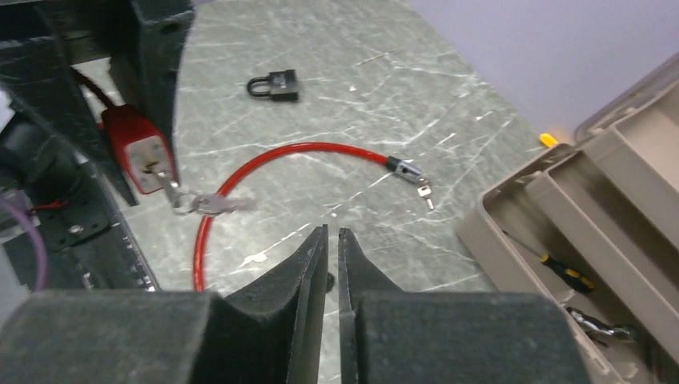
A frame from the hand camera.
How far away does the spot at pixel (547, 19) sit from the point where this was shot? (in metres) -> roughly 0.584 m
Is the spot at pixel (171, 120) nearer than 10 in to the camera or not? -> yes
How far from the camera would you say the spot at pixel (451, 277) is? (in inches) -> roughly 20.8 in
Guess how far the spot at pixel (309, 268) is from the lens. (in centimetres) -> roughly 9.5 cm
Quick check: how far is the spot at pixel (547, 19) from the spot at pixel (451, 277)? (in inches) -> roughly 18.2 in
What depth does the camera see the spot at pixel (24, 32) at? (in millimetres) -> roughly 101 mm
